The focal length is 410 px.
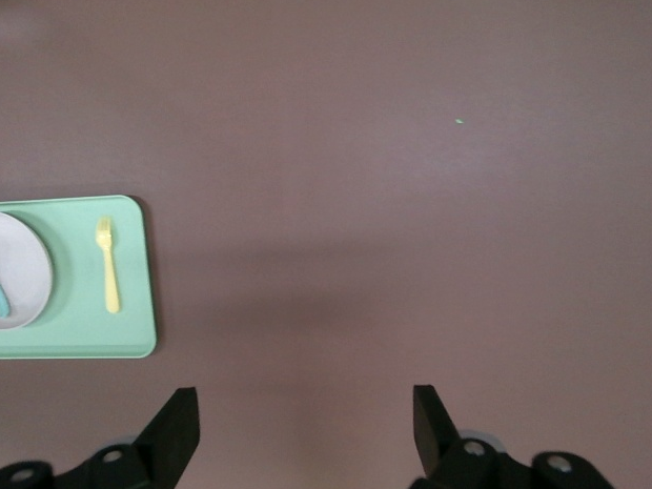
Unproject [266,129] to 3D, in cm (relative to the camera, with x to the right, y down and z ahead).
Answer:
(-8.6, -16.6, 59.3)

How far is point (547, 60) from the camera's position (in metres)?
0.53

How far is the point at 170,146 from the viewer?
616mm

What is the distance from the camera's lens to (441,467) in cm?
10.0

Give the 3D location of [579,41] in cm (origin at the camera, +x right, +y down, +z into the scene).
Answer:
(33.0, -26.4, 52.1)

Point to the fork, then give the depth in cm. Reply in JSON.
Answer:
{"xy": [110, 266], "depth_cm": 65.2}

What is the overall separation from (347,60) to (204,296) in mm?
410

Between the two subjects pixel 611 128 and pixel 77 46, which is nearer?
pixel 611 128

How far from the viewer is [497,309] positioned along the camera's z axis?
0.58 m

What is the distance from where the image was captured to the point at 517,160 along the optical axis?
55.1 cm

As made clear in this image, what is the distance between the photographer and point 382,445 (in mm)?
639

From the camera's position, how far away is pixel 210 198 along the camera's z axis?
2.030 ft

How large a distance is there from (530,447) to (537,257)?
0.29m

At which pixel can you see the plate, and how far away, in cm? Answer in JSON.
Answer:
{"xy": [20, 272], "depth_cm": 67.3}

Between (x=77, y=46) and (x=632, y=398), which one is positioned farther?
(x=77, y=46)

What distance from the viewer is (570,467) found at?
0.09 m

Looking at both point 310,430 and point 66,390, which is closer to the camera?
point 310,430

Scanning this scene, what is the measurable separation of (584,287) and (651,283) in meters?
0.09

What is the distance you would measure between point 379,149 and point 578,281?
1.106ft
